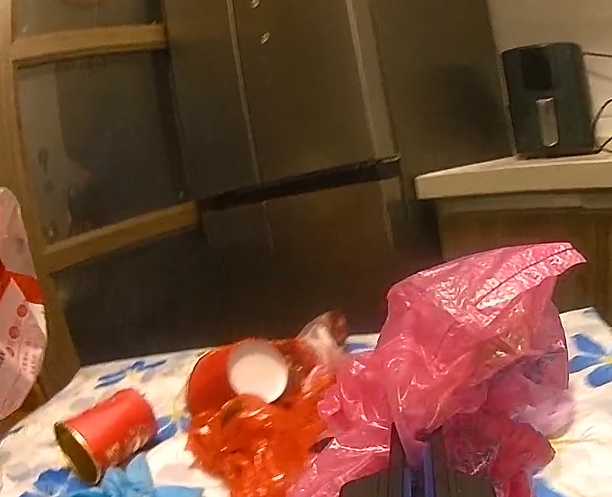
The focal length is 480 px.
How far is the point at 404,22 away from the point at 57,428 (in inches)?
39.52

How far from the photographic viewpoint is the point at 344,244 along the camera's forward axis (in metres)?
1.042

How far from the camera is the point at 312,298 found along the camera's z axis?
115.9 cm

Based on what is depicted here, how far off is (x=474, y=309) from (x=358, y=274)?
2.999ft

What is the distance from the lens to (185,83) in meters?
1.334

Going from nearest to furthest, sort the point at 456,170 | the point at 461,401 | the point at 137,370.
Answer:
the point at 461,401 < the point at 137,370 < the point at 456,170

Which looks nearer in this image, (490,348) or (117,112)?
(490,348)

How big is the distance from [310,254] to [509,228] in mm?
453

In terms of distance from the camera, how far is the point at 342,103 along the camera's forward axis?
3.117 feet

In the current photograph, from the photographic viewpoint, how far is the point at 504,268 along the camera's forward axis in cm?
13.8

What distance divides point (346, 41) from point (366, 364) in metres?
0.892

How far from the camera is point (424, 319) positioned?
0.442ft

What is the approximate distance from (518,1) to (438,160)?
0.676 metres

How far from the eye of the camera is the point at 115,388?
1.881ft

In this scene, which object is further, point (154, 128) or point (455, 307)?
point (154, 128)

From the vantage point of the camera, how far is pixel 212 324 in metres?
1.552

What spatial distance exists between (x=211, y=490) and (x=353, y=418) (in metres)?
0.242

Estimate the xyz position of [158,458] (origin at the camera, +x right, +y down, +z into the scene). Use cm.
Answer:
(-13.6, 17.4, 37.9)

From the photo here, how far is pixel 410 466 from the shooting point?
0.102 metres

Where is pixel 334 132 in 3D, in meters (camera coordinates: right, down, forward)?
(0.053, -0.240, 0.983)

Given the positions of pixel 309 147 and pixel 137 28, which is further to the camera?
pixel 137 28

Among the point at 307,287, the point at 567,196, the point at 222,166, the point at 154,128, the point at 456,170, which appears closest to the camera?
the point at 567,196

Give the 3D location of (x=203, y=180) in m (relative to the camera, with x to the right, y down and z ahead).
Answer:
(-0.299, -0.200, 1.373)
